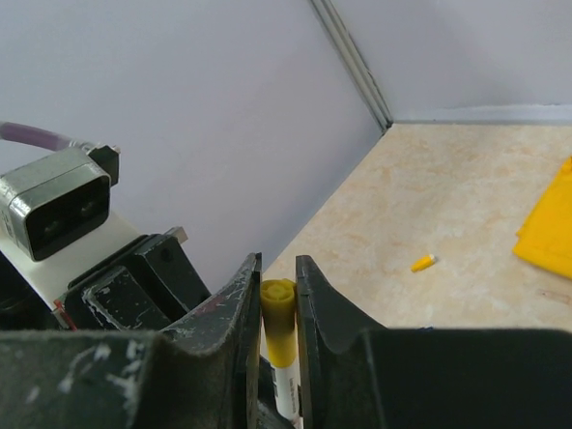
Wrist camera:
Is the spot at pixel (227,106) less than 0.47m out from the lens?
No.
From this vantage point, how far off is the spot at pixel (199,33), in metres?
0.705
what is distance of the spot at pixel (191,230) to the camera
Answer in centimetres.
77.0
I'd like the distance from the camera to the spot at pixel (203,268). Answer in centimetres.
79.9
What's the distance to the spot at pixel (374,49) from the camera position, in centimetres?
84.0
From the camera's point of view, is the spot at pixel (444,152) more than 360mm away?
Yes.
